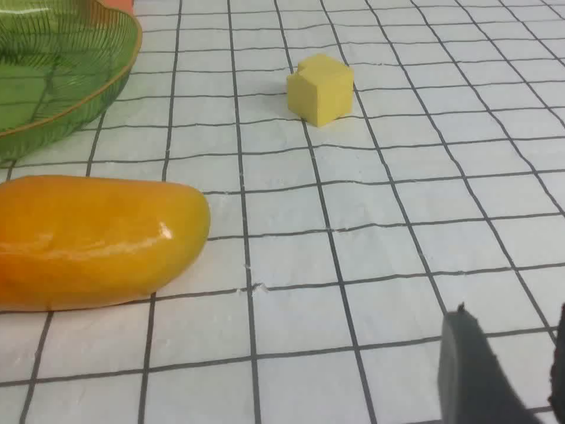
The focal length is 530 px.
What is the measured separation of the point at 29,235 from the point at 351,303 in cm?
15.7

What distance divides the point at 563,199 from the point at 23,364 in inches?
12.79

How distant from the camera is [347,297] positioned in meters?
0.28

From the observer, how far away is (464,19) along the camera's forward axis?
22.09 inches

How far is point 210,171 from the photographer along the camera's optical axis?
1.210 feet

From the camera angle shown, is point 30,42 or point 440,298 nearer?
point 440,298

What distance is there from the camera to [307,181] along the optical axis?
359 millimetres

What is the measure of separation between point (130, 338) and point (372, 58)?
13.69 inches

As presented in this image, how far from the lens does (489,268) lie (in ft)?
0.97

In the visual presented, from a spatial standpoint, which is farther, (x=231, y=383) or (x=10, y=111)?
(x=10, y=111)

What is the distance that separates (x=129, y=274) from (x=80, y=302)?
0.100 ft

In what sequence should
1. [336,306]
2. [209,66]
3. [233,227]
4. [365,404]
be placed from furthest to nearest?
[209,66], [233,227], [336,306], [365,404]

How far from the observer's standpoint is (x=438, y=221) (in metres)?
0.33

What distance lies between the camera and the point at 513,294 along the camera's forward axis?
0.922ft

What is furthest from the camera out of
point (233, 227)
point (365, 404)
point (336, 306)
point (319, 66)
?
point (319, 66)

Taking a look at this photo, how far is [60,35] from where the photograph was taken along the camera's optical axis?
1.634 ft

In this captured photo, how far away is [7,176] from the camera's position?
0.37m

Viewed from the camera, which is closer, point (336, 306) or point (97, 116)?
point (336, 306)

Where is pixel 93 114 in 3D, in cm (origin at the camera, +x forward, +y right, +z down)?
(39.3, -13.5, -7.0)

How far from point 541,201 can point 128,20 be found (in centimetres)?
35.5

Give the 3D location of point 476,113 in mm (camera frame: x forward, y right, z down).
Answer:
(421, 155, -79)

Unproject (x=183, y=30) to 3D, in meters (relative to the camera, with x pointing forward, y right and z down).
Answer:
(0.551, -0.100, -0.183)
